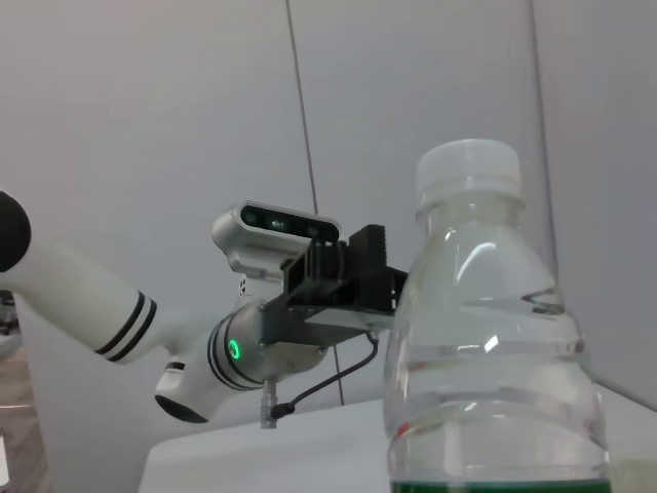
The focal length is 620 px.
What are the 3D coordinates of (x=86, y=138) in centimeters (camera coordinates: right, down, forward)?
(-30.9, -13.6, 77.9)

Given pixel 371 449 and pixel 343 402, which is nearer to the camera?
pixel 371 449

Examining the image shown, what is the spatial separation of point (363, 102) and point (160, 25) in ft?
0.907

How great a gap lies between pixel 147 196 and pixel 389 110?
343 millimetres

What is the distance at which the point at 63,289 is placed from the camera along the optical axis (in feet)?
1.528

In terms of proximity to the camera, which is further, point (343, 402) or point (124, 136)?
point (343, 402)

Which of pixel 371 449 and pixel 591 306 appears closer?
pixel 371 449

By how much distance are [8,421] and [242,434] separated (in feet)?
9.768

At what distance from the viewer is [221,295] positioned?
83.2cm

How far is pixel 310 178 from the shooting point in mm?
841

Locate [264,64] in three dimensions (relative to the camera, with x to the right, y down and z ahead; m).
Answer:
(-0.093, -0.239, 0.814)

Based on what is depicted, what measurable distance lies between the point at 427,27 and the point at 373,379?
496mm

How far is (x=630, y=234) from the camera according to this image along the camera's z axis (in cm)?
73.6

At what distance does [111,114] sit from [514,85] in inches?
21.54

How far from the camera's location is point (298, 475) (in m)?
0.678

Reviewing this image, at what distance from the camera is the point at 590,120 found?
78.0 cm

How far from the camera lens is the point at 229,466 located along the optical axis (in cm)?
72.1

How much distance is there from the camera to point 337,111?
840mm

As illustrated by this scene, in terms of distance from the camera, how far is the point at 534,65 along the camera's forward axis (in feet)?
2.913

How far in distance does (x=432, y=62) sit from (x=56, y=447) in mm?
710

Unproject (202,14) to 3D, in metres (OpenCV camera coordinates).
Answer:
(-0.168, -0.294, 0.793)
